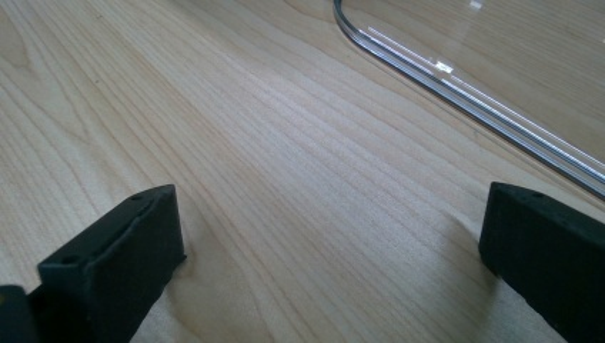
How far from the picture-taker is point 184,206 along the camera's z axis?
10.4cm

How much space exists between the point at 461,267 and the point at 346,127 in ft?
0.20

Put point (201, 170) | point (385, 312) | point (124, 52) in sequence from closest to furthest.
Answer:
point (385, 312) → point (201, 170) → point (124, 52)

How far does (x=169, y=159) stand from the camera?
0.11m

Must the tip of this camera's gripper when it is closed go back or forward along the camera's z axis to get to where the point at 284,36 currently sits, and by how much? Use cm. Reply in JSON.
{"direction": "forward", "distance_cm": 2.8}

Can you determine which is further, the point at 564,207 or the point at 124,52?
the point at 124,52

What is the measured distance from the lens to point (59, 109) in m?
0.12

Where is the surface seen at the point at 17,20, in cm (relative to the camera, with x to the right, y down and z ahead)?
(-13.4, -7.1, 14.6)

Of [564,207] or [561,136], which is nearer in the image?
[564,207]

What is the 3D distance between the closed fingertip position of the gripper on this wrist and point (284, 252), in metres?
0.03

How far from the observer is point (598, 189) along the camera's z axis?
0.10m

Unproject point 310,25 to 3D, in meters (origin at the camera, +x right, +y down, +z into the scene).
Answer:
(0.004, -0.068, 0.143)

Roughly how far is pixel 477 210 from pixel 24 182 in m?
0.15

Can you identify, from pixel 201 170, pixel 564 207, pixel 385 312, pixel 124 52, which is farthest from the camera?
pixel 124 52

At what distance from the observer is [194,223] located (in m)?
0.10

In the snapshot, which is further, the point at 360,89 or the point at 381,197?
the point at 360,89

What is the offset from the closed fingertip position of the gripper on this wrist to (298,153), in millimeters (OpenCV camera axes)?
(-10, -13, 0)

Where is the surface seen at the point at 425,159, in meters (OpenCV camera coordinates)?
(0.044, -0.004, 0.111)

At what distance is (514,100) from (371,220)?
79 mm

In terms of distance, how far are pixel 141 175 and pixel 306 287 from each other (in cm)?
6.9

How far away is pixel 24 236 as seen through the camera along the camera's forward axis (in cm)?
9.9

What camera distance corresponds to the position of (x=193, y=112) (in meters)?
0.12

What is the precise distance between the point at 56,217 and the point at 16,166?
0.03m

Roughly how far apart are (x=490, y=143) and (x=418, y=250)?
0.168 ft

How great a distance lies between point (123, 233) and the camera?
62 mm

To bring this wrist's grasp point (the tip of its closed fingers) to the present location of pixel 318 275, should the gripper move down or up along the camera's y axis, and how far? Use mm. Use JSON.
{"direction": "down", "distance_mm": 25}

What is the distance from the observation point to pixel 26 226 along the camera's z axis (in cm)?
10.1
